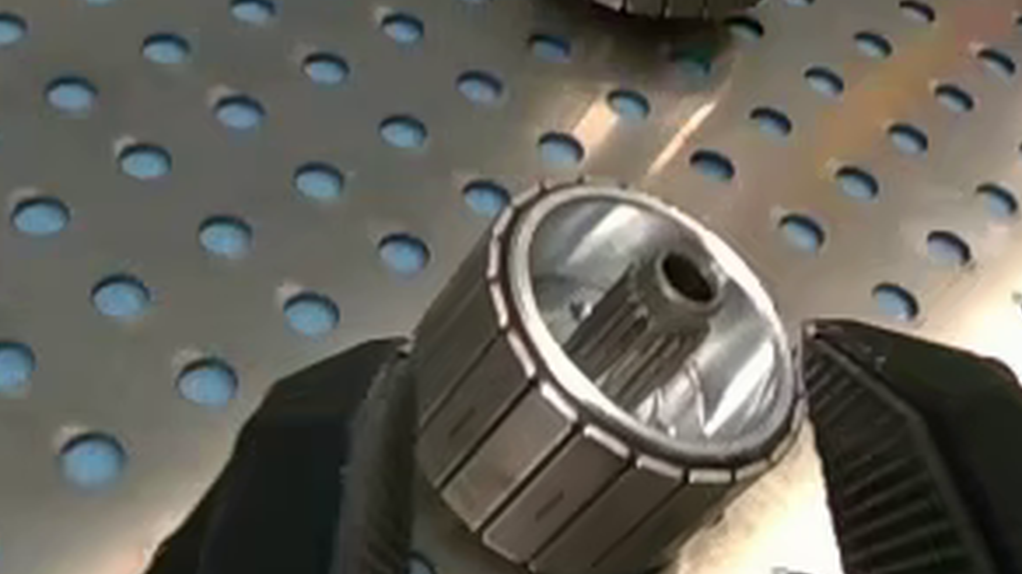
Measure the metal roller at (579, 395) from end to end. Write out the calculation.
Actual size ≈ 4.0 cm
Edges: (460, 516), (727, 248)
Apparent size = √((727 − 460)² + (516 − 248)²) = 378 px
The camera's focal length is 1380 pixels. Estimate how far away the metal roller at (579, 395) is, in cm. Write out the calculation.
Depth = focal length × actual size / apparent size = 1380 × 4.0 / 378 = 14.6 cm
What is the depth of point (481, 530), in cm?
14.4
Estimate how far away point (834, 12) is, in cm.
23.5
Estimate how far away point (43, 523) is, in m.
0.142
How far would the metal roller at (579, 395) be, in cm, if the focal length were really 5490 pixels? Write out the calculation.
Depth = focal length × actual size / apparent size = 5490 × 4.0 / 378 = 58.1 cm
